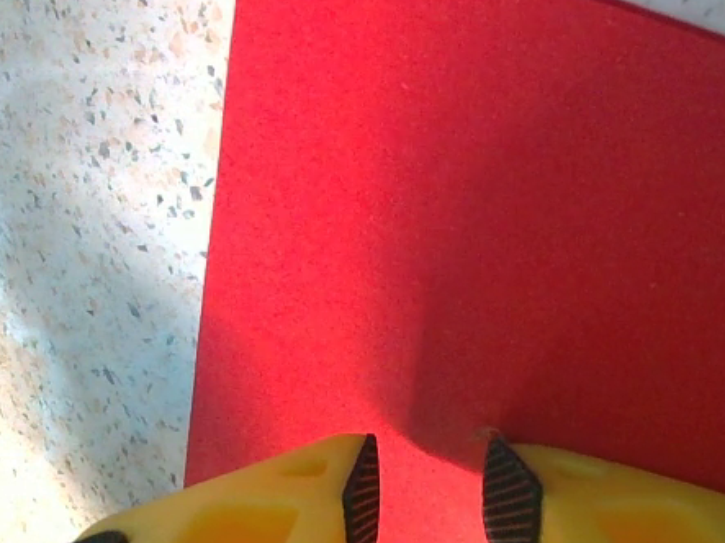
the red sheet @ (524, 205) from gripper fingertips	4.1 centimeters
